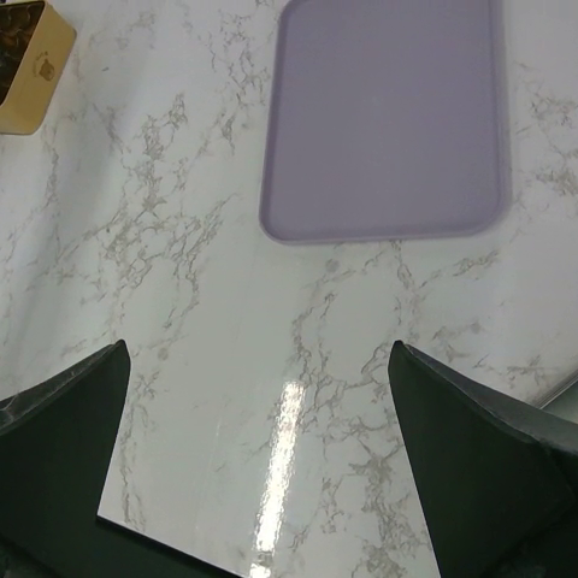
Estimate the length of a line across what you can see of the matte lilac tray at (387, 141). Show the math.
True size ≈ 22.9 cm
Edges: (270, 121), (505, 121)
Size in pixels = 505 − 270 = 235 px
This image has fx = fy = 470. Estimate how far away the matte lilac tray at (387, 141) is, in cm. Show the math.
Depth = focal length × true size ÷ size in pixels = 470 × 22.9 ÷ 235 = 45.8 cm
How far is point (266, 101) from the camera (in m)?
0.52
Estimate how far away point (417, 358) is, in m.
0.12
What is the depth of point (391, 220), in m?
0.43
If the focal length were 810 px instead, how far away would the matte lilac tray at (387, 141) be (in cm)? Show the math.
Depth = focal length × true size ÷ size in pixels = 810 × 22.9 ÷ 235 = 78.9 cm
